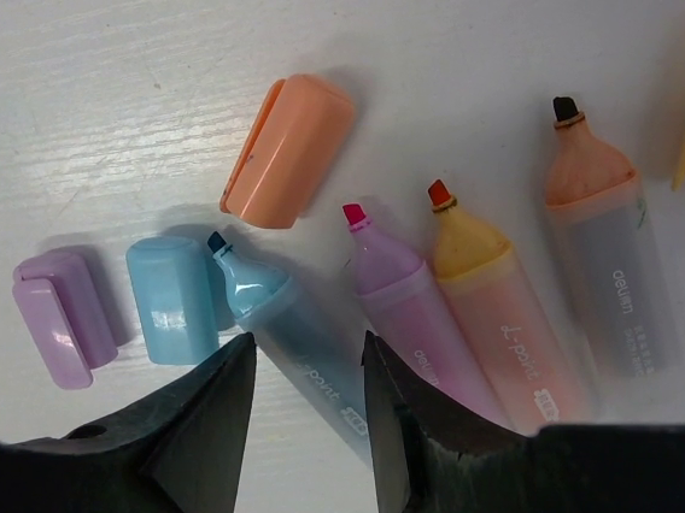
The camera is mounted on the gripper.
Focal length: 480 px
(1) Would a gripper moving from the pink pen seen at (396,288) to the purple cap seen at (56,295) need to go leftward in the frame? Answer in JSON.
Solution: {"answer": "yes"}
(2) Treating the image as a 2D array with row 0 at the bottom, is the orange cap seen at (305,119) in a lower-numbered row than the pink pen seen at (396,288)? Answer in JSON.
Solution: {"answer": "no"}
(3) On a slide of this picture viewed from its reverse side, which way from the orange cap seen at (305,119) is the purple cap seen at (56,295), left or right? Answer in JSON.
Solution: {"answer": "right"}
(4) Cropping steadily from the right border, which object starts losing pixels first: the blue cap seen at (165,265) or the orange cap seen at (305,119)? Answer in JSON.
Solution: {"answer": "the orange cap"}
(5) In image pixels, stepping by dx = x of the blue cap seen at (165,265) minus x of the light blue pen seen at (270,306) moves you which way, right or left? Answer in JSON.
Solution: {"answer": "left"}
